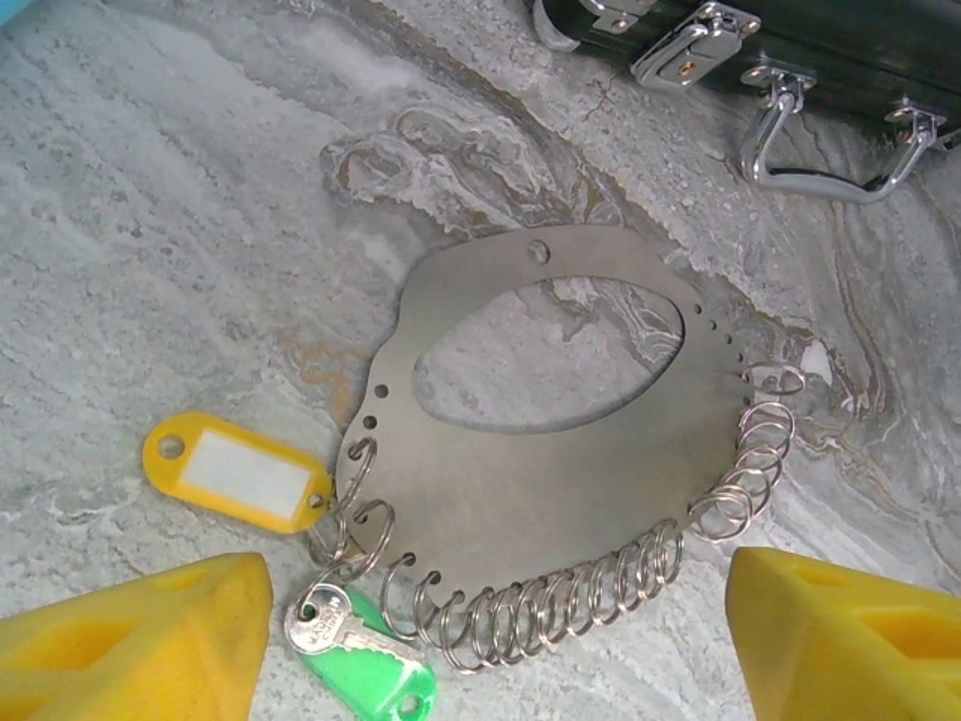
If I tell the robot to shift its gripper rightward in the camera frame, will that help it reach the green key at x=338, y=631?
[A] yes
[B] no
B

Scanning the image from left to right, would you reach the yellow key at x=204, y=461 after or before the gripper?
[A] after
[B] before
B

